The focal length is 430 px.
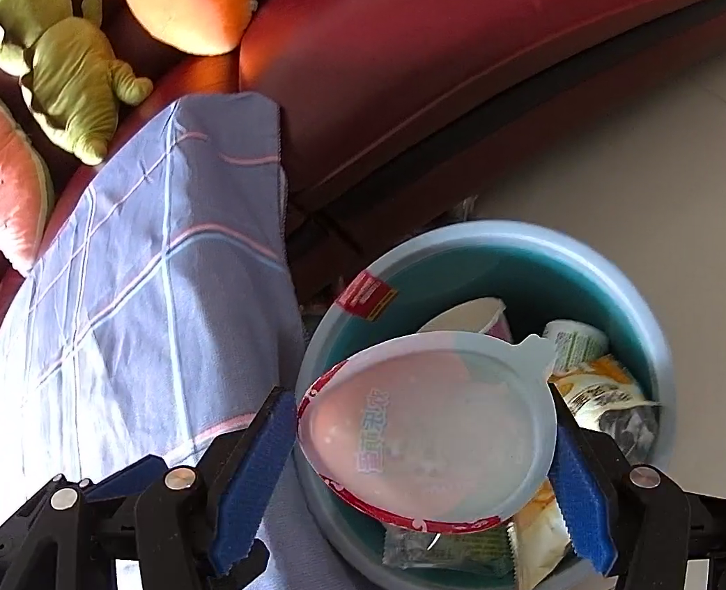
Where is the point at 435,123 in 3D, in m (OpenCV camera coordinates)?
(0.084, -0.206, 0.481)

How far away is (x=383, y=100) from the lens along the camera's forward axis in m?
0.44

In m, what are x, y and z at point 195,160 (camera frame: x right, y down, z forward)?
(-0.161, -0.125, 0.371)

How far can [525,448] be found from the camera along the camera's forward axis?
0.10m

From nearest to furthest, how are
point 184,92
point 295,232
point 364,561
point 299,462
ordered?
point 364,561
point 299,462
point 295,232
point 184,92

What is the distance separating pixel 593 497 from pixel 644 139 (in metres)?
0.81

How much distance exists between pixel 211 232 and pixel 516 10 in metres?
0.40

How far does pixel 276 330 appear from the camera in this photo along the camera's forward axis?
1.018ft

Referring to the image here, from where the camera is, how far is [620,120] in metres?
0.67

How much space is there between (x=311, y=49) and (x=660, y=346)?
49.8cm

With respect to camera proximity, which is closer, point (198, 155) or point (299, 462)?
point (299, 462)

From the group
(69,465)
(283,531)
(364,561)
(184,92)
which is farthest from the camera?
(184,92)

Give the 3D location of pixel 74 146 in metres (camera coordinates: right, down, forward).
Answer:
(-0.593, -0.288, 0.684)

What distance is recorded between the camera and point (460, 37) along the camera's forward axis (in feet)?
1.33

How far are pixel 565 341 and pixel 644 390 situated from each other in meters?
0.08

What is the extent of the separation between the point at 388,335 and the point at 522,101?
38.5 cm

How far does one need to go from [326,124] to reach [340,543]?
41.0 centimetres

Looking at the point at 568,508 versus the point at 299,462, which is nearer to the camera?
the point at 568,508

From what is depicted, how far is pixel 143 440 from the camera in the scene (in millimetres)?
260

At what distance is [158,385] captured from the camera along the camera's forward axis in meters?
0.27

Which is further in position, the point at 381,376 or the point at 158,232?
the point at 158,232

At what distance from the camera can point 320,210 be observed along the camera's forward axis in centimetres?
57.5

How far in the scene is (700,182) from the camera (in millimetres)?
555
